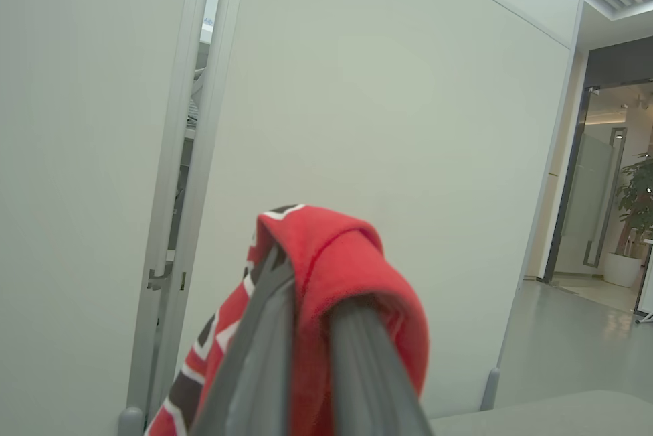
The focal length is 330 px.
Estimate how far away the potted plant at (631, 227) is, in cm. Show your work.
Real span ≈ 153.7 cm
Endpoints: (619, 284), (648, 153)
Apparent span = √((648 − 619)² + (284 − 153)²) = 134 px
Distance from the camera = focal length × real span ÷ apparent span = 330 × 153.7 ÷ 134 = 378.5 cm
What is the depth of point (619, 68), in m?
3.753
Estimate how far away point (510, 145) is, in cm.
89.2
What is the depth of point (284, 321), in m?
0.069
